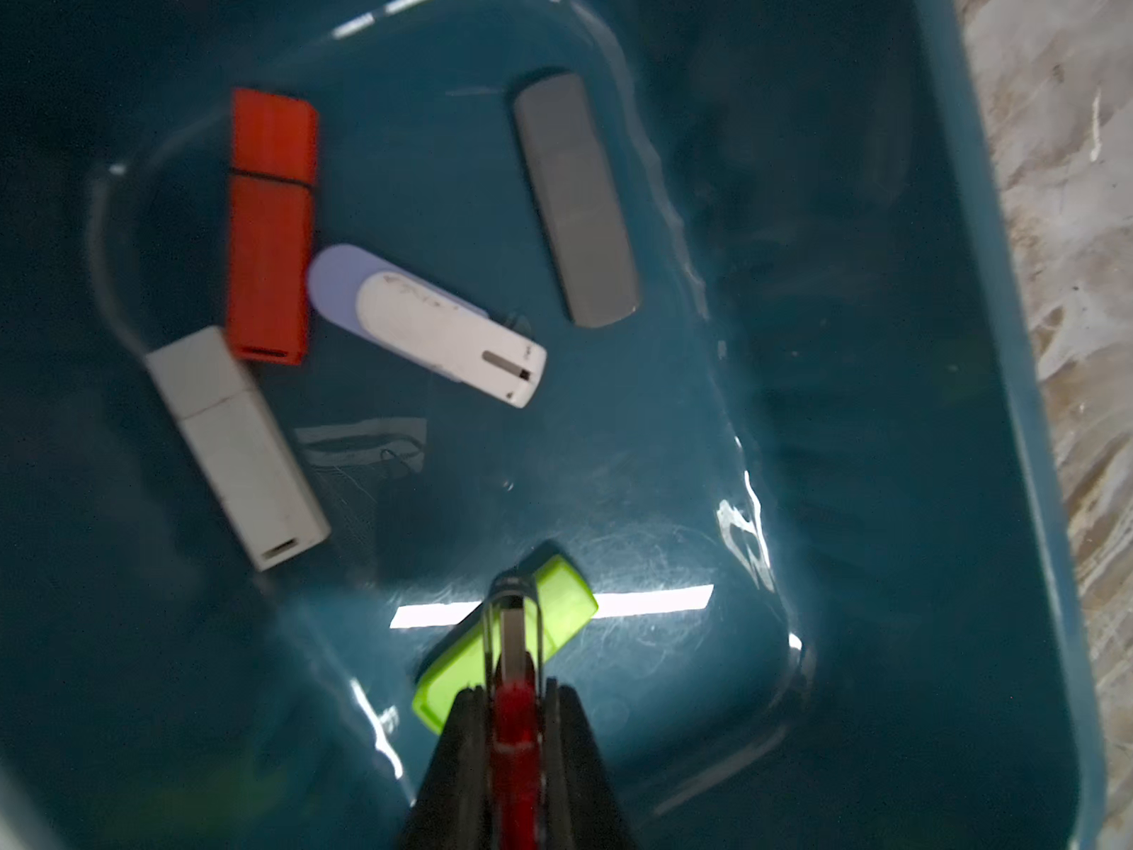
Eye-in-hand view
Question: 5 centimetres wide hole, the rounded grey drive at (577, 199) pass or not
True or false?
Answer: True.

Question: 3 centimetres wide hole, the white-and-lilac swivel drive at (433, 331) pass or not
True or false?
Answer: True.

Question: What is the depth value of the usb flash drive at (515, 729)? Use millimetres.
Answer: 81 millimetres.

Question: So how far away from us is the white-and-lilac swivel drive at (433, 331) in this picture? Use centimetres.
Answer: 11.6 centimetres.

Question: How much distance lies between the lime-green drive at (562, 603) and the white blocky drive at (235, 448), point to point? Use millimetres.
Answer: 93 millimetres.

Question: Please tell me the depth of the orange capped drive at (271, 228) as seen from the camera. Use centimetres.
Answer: 10.7 centimetres.

